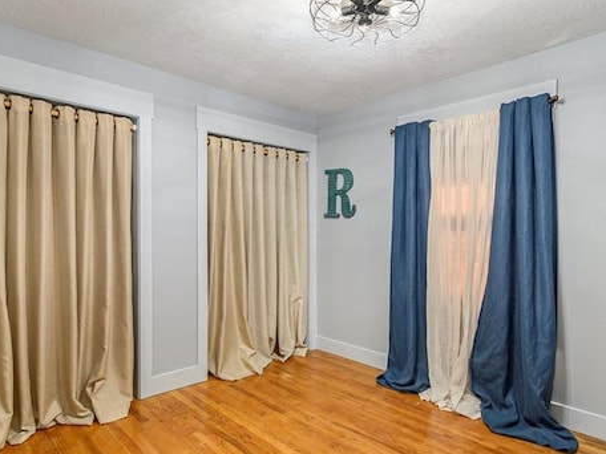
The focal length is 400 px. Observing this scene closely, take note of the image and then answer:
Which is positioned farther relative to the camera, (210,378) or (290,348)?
(290,348)

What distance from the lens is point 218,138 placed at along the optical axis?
3554 millimetres

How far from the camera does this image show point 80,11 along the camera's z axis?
228cm

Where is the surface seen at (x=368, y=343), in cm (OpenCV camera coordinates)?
(64, 114, 386)

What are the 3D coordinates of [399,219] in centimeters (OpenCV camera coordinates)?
(83, -6, 347)

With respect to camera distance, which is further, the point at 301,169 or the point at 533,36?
the point at 301,169

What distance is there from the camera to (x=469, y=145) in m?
3.09

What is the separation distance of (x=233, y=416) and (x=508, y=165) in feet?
8.56

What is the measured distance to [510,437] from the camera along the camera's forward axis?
254cm

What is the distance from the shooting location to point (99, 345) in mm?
2800

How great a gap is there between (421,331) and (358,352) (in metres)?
0.84

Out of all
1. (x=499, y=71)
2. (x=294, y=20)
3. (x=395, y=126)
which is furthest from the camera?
(x=395, y=126)

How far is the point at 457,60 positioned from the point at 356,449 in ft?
8.99

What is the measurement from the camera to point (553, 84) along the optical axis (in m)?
2.75

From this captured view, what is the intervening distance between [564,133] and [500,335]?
1.43 meters

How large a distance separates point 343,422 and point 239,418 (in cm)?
72

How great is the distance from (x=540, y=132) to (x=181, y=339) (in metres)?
3.06

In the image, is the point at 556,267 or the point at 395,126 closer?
the point at 556,267

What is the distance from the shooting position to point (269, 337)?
3866 millimetres

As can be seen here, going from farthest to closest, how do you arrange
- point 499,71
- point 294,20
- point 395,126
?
point 395,126, point 499,71, point 294,20

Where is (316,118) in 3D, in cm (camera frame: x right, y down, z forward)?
(15, -119, 441)

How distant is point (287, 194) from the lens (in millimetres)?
4152

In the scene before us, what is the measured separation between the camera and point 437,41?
2667mm
